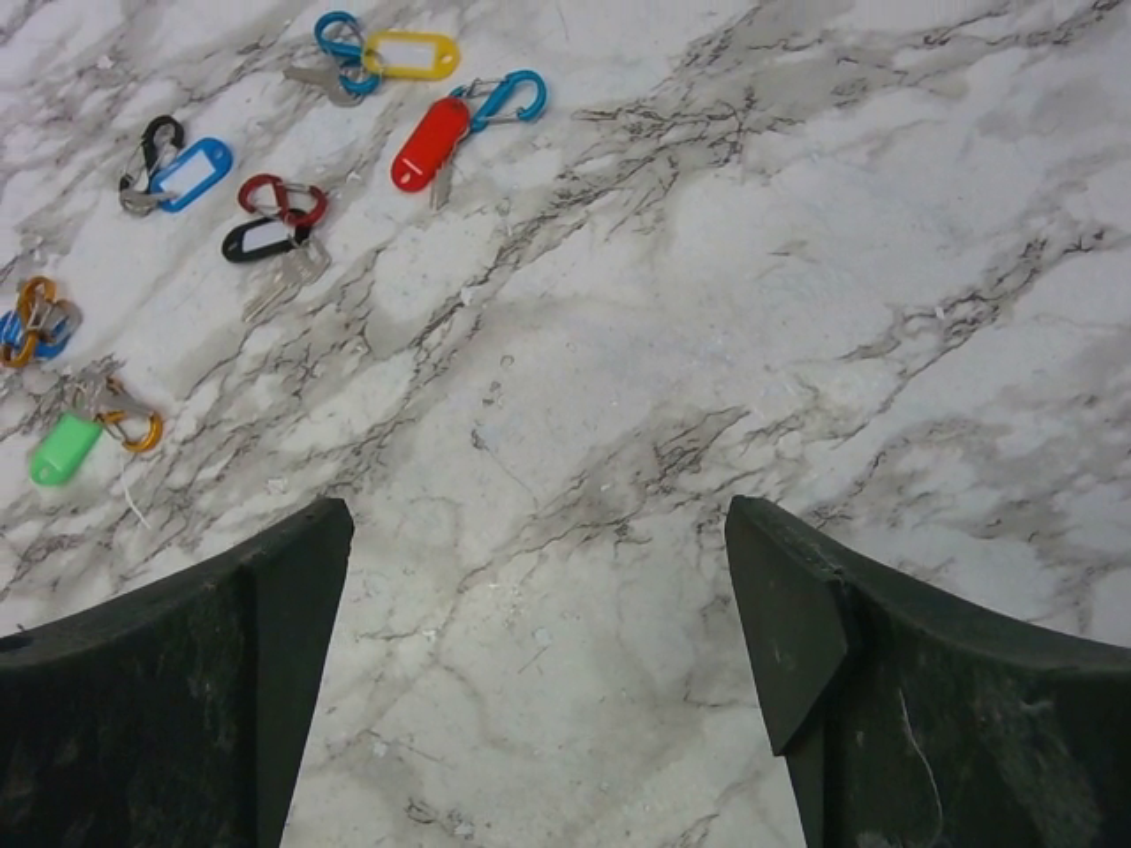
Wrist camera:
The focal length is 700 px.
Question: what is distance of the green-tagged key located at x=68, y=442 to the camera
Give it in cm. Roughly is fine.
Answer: 34 centimeters

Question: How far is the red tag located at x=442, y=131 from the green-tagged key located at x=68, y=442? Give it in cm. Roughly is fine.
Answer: 24 centimeters

